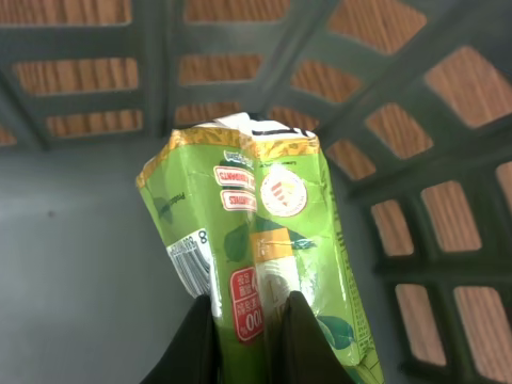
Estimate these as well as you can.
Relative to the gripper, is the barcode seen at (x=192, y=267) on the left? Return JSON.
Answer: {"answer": true}
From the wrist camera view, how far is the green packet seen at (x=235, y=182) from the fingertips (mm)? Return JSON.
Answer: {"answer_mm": 39}
